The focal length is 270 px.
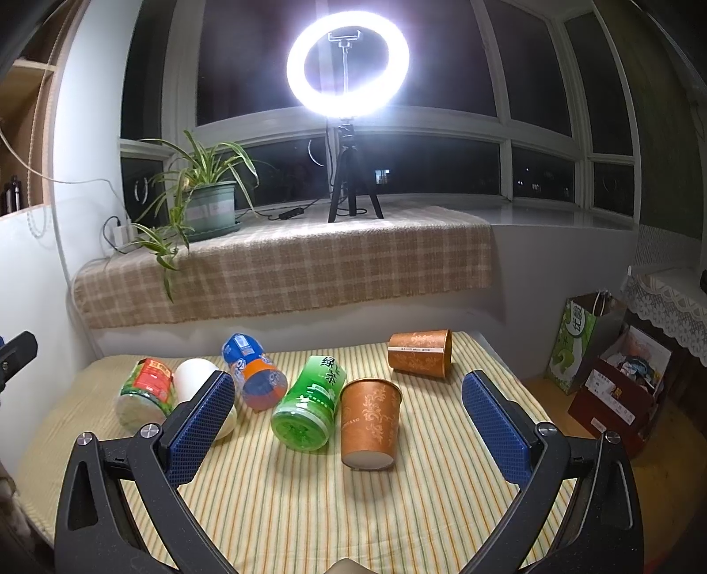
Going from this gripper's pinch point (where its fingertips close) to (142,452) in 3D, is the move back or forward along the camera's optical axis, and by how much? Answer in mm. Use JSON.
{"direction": "back", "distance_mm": 79}

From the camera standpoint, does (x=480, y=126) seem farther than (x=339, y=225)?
Yes

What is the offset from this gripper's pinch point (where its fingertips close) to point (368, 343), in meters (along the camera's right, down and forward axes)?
(0.037, 0.056, 0.371)

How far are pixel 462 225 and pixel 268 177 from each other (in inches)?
37.49

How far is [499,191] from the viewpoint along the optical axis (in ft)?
3.92

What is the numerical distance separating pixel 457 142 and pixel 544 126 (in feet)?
2.12

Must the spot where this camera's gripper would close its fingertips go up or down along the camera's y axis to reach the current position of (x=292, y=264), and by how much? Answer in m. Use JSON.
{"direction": "up", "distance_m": 0.083}

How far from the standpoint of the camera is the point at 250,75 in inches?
34.06

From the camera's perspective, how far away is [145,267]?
1.323 ft

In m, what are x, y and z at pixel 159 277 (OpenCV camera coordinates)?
(-0.346, -0.031, 0.412)

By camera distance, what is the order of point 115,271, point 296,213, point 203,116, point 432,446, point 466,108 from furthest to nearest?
point 466,108
point 203,116
point 296,213
point 115,271
point 432,446

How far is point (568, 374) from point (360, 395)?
63.9cm

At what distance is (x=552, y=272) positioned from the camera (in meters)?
0.50

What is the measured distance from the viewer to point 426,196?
1.17m

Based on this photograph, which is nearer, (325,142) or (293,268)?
(293,268)

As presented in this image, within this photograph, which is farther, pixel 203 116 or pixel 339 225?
pixel 203 116

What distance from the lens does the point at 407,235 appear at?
0.43 meters

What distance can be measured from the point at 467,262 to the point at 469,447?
1.059 ft

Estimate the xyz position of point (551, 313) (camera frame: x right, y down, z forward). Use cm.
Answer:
(51.5, 4.9, 54.6)

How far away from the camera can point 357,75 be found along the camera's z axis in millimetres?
403

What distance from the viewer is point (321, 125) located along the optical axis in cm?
98.0

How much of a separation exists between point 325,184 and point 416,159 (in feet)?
1.44

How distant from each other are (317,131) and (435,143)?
0.55 meters

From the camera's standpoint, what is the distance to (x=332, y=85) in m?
0.43

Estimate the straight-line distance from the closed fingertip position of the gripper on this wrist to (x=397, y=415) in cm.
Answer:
16.6

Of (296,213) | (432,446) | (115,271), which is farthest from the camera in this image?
(296,213)

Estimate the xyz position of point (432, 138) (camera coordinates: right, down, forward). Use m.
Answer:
(0.397, -0.725, 1.082)
